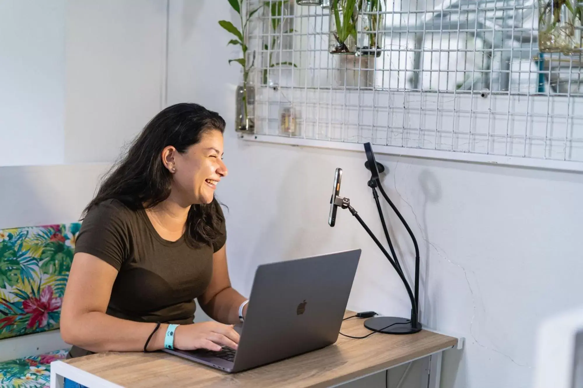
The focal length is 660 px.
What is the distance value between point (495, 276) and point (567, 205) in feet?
0.93

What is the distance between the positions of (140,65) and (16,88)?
0.49m

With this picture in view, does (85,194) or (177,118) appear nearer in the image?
(177,118)

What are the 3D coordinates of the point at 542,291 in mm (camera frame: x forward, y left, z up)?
(1756, -670, -261)

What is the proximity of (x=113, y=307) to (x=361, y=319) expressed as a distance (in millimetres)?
747

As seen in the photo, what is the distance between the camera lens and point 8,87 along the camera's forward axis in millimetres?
2582

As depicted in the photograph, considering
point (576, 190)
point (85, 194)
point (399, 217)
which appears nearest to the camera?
point (576, 190)

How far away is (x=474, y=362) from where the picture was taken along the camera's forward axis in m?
1.90

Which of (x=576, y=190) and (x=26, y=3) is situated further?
(x=26, y=3)

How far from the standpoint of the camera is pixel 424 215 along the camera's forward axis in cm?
198

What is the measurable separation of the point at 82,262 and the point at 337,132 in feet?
3.12

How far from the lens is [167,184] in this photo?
182 centimetres

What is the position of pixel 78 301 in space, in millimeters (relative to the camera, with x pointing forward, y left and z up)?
(1617, 523, -266)

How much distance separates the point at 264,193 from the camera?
242cm

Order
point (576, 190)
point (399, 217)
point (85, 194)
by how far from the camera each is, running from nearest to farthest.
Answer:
1. point (576, 190)
2. point (399, 217)
3. point (85, 194)

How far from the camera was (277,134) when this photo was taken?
2369mm

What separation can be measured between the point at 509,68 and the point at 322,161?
0.69 metres

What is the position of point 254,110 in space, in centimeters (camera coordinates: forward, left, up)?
(245, 14, 31)

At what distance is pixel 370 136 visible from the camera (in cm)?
211

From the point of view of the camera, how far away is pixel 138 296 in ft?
5.82

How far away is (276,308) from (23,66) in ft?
5.48

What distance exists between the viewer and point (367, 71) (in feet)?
6.93
